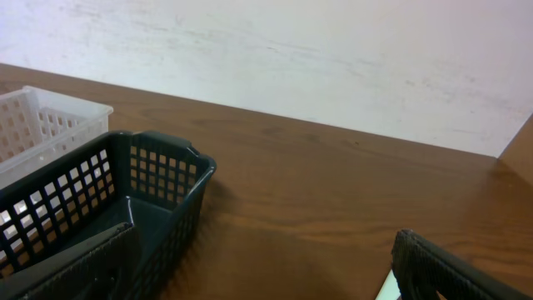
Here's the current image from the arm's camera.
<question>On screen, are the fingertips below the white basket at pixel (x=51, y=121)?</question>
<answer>Yes.</answer>
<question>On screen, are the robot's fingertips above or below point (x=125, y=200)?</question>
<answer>In the shot, the robot's fingertips are below point (x=125, y=200).</answer>
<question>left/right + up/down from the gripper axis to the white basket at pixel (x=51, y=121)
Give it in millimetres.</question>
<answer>Shift 260 mm left and 33 mm down.</answer>
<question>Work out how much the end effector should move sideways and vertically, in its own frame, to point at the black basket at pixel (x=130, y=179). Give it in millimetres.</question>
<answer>The gripper should go 158 mm left and 92 mm down.</answer>
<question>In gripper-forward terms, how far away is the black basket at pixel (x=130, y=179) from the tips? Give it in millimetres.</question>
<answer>Approximately 198 mm.</answer>
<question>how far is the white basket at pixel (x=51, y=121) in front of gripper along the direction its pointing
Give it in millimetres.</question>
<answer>Around 235 mm forward.</answer>
